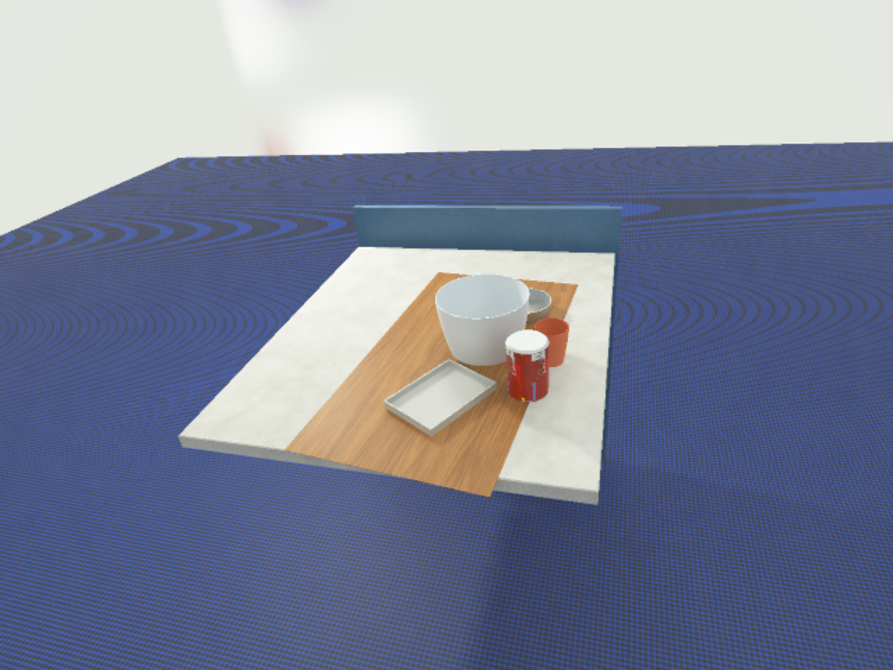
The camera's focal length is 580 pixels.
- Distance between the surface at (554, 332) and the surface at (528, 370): 0.173 metres
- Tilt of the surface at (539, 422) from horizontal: 0 degrees
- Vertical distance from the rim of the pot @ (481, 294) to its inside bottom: 0.114 metres
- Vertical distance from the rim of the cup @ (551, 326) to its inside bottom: 0.075 metres
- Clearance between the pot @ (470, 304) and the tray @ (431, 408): 0.020 metres
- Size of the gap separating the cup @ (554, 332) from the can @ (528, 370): 0.038 metres
